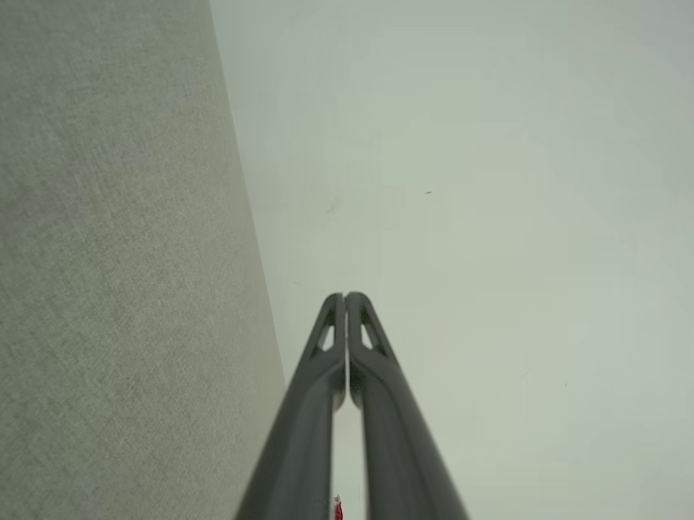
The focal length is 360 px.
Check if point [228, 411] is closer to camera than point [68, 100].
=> no
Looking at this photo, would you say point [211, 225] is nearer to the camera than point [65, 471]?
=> no
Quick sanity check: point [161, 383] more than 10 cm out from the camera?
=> yes
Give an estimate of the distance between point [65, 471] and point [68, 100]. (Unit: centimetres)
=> 14.1 cm
